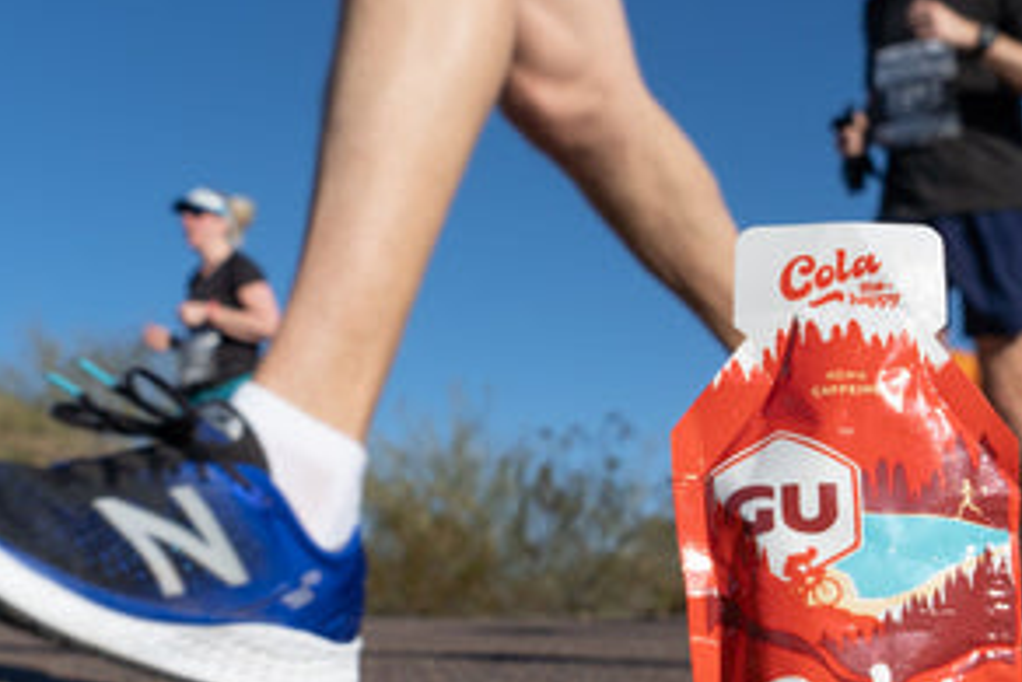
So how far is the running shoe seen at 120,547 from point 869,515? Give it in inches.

Best guess: 19.4 inches.

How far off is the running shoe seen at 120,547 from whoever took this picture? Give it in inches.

Roughly 36.0 inches.

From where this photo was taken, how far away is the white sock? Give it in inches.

Depth: 37.1 inches.

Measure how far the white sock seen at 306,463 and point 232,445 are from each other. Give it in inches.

It comes to 1.5 inches.

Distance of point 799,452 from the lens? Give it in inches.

About 22.0 inches.

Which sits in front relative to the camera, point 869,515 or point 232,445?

Point 869,515 sits closer.

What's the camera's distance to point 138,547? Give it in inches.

I'd say 36.0 inches.

